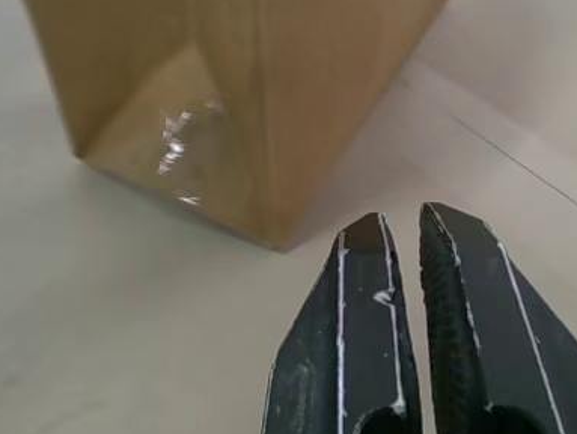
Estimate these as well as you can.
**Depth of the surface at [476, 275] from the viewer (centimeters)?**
The depth is 7.1 cm.

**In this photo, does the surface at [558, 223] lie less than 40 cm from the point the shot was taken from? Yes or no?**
Yes

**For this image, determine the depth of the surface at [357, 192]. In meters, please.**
0.219 m.

